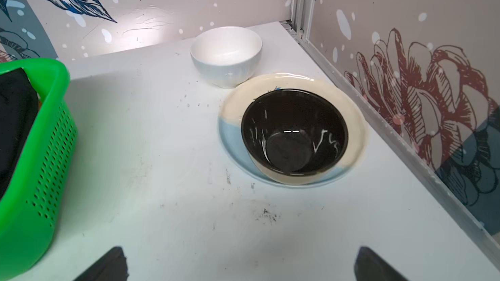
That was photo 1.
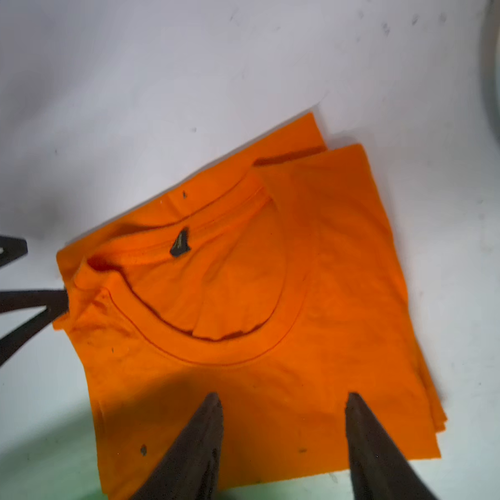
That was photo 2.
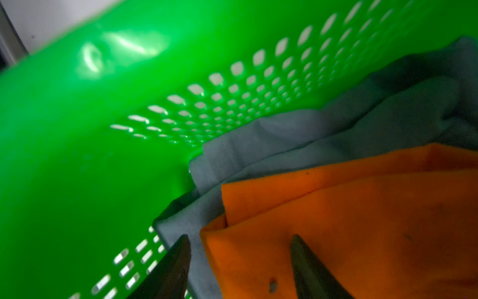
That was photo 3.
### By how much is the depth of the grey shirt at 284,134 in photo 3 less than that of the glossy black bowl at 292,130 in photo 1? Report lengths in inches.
6.7

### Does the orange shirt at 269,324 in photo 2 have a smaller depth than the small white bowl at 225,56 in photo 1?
yes

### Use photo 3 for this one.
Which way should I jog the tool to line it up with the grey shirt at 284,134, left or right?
right

